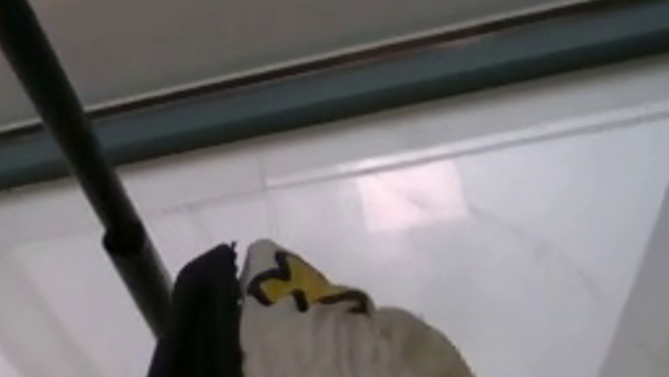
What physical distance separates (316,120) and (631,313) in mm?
536

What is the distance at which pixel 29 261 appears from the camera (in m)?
1.29

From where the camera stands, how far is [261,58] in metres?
1.36

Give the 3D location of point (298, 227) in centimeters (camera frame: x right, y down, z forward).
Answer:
(-5.8, 5.9, 129.3)

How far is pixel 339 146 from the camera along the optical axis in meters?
1.37

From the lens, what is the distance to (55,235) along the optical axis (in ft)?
4.31

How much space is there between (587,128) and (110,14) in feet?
2.35

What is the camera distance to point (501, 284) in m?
1.22

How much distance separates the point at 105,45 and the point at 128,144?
16.1 centimetres

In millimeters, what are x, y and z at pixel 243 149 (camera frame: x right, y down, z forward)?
(-150, -63, 1385)

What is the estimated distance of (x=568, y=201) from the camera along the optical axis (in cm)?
129.0

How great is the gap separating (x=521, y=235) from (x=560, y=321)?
0.457ft

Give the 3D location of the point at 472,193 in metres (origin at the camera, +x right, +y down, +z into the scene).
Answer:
(0.192, 0.011, 1.308)

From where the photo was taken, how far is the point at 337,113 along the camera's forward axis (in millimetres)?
1391

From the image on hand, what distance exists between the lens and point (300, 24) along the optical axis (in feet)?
4.38

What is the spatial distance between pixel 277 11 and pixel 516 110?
392 mm

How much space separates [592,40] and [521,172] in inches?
9.13

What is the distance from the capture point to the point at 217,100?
1375mm
